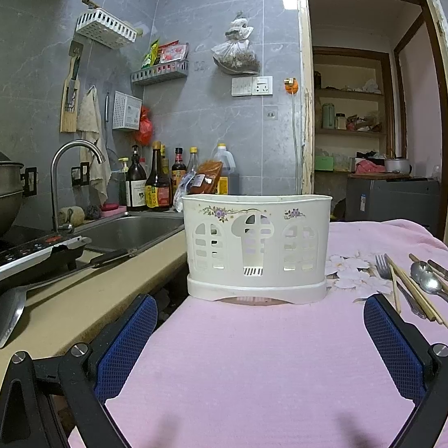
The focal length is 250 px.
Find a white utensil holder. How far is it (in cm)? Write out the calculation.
Position in the image: (257, 251)
Opposite edges: (186, 249), (327, 249)
Span in the image = 327 - 186 = 141 px
Actual span: about 17.7 cm
Distance = focal length * actual span / span in the image = 250 * 17.7 / 141 = 31.4 cm
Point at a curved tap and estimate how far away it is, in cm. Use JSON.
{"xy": [53, 184], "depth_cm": 48.9}
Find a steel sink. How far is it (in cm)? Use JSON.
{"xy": [130, 231], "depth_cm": 82.8}
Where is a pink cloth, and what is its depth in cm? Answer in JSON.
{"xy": [257, 378], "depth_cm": 17.4}
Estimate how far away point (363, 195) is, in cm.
138.8
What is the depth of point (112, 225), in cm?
76.5
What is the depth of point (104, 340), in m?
0.069
